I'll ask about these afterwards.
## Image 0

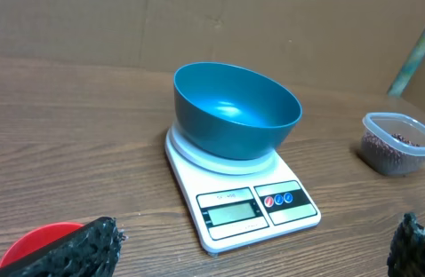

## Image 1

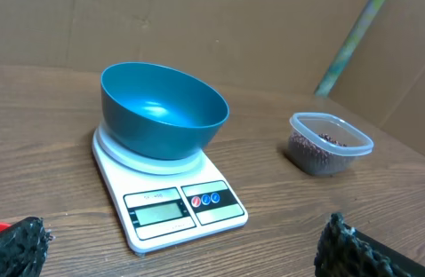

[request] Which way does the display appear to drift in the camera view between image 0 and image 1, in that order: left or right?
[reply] left
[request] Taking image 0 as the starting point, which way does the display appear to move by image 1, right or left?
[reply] left
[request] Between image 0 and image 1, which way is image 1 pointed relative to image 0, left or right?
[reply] right
